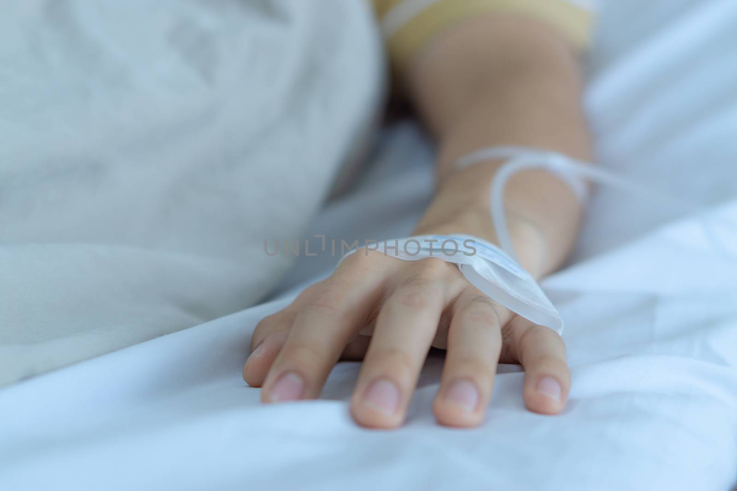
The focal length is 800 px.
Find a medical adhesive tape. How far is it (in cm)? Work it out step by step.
Location: (478, 272)
Edge pixels: (354, 250), (562, 322)
Span in the image = √((562 − 354)² + (322 − 250)²) = 220 px
Physical span ≈ 7.5 cm
Distance = focal length × physical span / span in the image = 800 × 7.5 / 220 = 27.3 cm
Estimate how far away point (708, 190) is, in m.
0.36
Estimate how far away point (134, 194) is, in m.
0.30
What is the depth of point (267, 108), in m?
0.36
